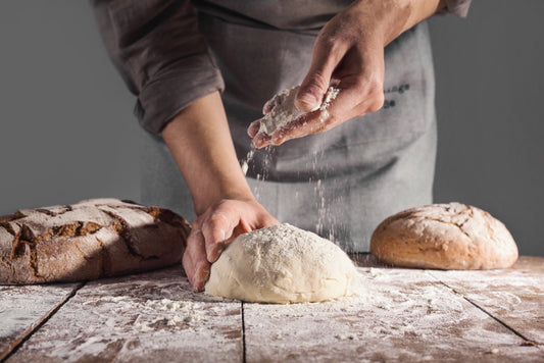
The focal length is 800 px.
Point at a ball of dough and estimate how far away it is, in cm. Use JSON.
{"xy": [281, 267], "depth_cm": 98.4}
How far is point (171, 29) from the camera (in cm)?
125.8
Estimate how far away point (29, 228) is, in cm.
109.6
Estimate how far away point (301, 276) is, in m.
0.980
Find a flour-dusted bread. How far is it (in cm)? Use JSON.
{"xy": [444, 239], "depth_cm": 118.9}
